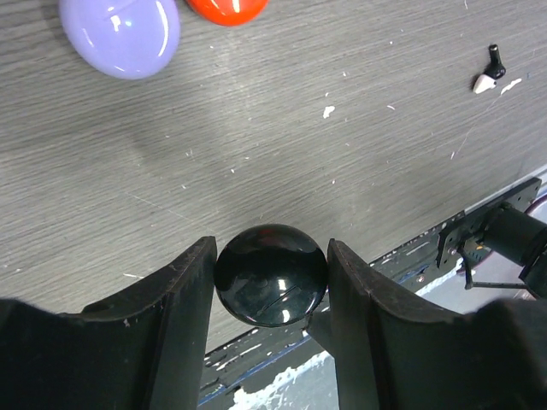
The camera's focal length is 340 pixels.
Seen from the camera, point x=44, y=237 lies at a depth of 0.188 meters.
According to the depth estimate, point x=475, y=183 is 0.407 meters from the camera.
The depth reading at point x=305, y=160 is 0.256 meters.
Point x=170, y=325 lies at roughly 0.062 meters from the camera.
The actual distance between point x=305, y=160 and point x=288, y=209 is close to 0.043 meters.
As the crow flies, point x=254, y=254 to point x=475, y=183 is 0.377 meters.
